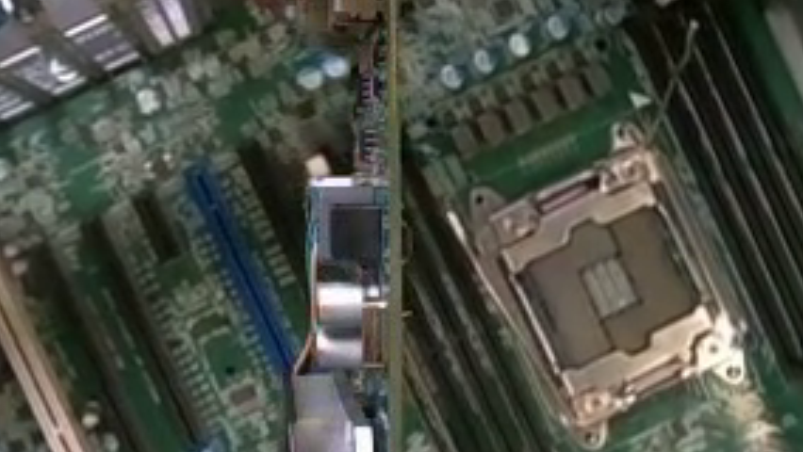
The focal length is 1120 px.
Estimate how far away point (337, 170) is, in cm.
38.2
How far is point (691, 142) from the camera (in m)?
0.395
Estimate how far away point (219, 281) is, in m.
0.397
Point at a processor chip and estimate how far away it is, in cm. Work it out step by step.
Position in the image: (595, 272)
Opposite edges: (557, 184), (653, 392)
Span in pixels = sqrt((653 - 557)^2 + (392 - 184)^2) = 229 px
True span ≈ 8.2 cm
Depth = focal length * true span / span in pixels = 1120 * 8.2 / 229 = 40.1 cm
